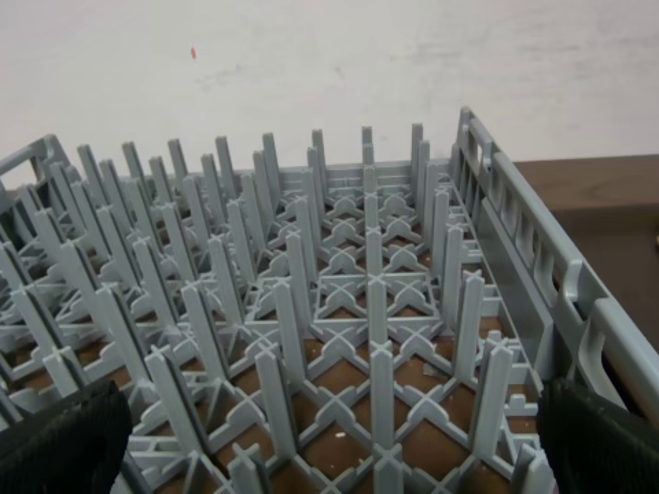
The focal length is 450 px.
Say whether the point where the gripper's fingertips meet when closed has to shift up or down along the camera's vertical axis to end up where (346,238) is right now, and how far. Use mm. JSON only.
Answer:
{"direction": "up", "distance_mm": 42}

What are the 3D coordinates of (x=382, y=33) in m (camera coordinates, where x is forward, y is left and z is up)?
(0.521, -0.062, 0.250)

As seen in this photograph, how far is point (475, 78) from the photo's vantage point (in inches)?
21.38

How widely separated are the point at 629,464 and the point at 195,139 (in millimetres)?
599

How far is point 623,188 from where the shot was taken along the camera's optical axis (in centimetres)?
50.8

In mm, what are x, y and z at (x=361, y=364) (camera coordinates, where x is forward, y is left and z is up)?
(299, -22, -79)

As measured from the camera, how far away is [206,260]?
42.2 cm

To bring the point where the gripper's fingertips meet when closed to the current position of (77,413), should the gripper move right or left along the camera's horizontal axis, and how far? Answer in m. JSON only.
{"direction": "left", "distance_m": 0.044}

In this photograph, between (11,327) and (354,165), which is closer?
(11,327)

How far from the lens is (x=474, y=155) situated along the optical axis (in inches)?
16.84

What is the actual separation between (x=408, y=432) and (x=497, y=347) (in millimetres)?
94

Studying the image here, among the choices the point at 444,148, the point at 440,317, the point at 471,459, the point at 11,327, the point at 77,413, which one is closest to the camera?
the point at 77,413

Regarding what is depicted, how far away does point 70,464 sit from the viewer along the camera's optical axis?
0.257 feet

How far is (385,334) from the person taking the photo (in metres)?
0.263

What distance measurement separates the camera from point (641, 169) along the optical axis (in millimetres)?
546

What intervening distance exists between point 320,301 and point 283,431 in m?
0.137

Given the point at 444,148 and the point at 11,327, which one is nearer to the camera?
the point at 11,327

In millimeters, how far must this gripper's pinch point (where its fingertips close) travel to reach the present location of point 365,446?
175

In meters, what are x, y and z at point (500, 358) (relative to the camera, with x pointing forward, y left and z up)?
(0.195, -0.075, -0.049)

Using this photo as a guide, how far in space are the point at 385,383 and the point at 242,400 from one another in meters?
0.106

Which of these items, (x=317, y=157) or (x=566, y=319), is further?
(x=317, y=157)

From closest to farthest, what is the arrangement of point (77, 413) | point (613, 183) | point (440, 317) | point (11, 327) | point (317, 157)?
point (77, 413) < point (440, 317) < point (11, 327) < point (317, 157) < point (613, 183)

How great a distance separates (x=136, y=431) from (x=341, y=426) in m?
0.124

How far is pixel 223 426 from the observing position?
26.2 centimetres

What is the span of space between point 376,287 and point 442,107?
0.389m

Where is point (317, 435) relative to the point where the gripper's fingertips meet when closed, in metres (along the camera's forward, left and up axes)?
(0.167, 0.006, -0.078)

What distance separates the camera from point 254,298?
0.367 metres
